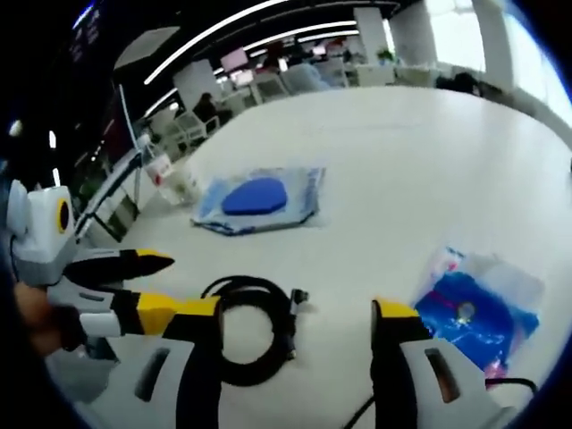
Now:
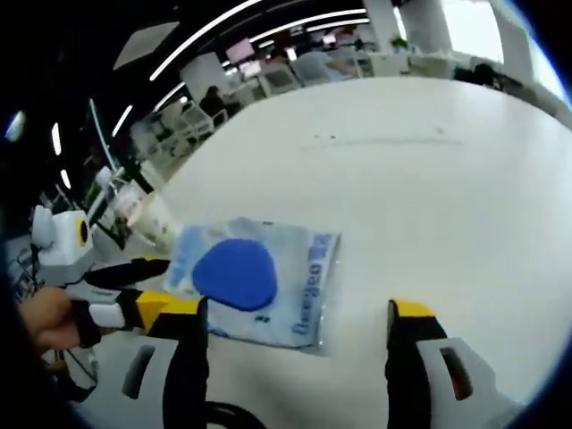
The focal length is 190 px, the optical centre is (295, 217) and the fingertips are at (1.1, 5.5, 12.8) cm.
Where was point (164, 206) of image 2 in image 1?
[195, 166]
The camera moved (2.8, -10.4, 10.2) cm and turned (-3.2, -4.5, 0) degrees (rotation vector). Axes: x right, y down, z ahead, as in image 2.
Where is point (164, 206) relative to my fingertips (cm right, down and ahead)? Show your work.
In image 1: (195, 166)
Lens distortion: too large to triangulate
Estimated depth ≈ 24.0 cm
Right of the camera ≈ -20.1 cm
Down from the camera ≈ -1.8 cm
From the fingertips = (right, down, depth) - fingertips = (-20.1, -1.8, 24.0) - (1.1, 5.5, 12.8) = (-21.2, -7.3, 11.2) cm
Would the fingertips close on that exact spot? no
